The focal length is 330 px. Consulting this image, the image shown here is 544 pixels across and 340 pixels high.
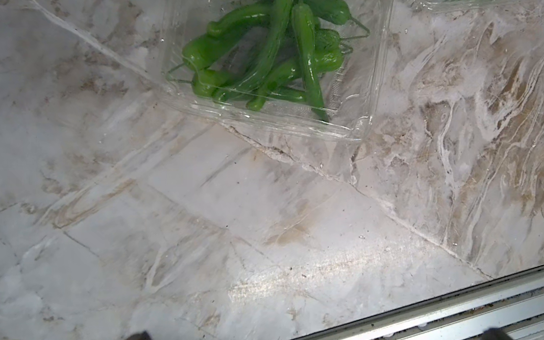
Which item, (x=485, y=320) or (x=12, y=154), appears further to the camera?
(x=485, y=320)

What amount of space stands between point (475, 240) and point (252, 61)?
29.1 centimetres

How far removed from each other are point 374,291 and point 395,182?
0.109 metres

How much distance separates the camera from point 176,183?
0.324 metres

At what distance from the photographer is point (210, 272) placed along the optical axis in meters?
0.330

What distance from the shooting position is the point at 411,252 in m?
0.334

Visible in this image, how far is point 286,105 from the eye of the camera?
1.050 feet

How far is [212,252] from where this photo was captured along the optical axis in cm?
32.9

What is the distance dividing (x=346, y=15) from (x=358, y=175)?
0.466ft

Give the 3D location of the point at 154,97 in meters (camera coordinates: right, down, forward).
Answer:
(-0.104, -0.062, 0.318)

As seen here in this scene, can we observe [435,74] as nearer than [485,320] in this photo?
Yes

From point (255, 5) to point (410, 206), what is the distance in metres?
0.237

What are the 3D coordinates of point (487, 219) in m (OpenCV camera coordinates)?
(0.238, 0.051, 0.334)

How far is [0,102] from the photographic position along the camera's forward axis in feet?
1.035

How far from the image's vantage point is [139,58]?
0.315 m

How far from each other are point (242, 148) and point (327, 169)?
0.085 metres

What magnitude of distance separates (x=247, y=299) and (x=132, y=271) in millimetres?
108

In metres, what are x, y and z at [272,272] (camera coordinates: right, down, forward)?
(0.003, 0.094, 0.332)

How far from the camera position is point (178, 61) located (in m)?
0.316

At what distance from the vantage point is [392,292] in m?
0.337
